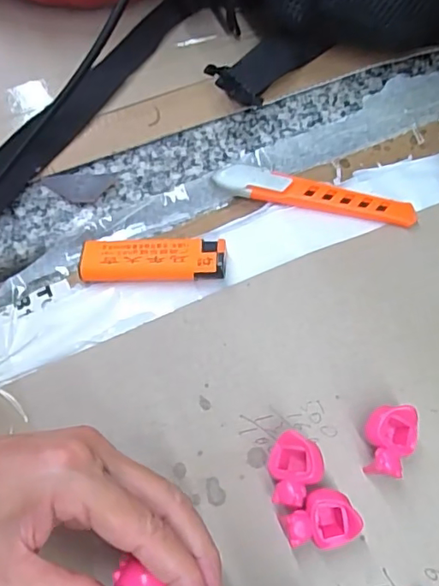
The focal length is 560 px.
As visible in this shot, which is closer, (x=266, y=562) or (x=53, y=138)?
(x=266, y=562)

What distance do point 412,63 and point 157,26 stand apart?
0.179m

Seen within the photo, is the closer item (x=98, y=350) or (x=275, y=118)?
(x=98, y=350)

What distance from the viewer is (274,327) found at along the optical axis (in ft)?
0.993

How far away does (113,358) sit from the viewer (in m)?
0.298

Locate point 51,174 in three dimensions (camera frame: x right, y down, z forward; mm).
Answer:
(-102, -73, 343)

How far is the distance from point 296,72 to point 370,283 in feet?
0.512

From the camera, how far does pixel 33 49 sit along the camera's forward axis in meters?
0.373

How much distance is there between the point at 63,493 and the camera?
0.664 ft

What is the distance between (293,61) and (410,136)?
9.1cm

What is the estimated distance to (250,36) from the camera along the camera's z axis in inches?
15.21

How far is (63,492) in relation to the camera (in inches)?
7.97

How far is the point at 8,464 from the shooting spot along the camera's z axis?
0.210m

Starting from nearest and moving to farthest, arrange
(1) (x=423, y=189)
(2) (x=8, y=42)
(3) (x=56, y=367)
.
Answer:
(3) (x=56, y=367) < (1) (x=423, y=189) < (2) (x=8, y=42)

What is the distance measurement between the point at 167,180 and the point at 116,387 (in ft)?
0.433

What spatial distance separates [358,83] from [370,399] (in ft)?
0.721

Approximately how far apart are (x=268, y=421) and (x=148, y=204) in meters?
0.148

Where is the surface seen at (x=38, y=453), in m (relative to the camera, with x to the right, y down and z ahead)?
(-0.067, 0.060, 0.210)

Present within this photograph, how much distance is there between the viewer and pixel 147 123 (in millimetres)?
358

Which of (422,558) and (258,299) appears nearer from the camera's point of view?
(422,558)

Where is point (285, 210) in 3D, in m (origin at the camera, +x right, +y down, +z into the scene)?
(0.039, -0.049, 0.328)

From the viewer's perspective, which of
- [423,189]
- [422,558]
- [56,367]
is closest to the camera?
[422,558]

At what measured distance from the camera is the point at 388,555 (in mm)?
258
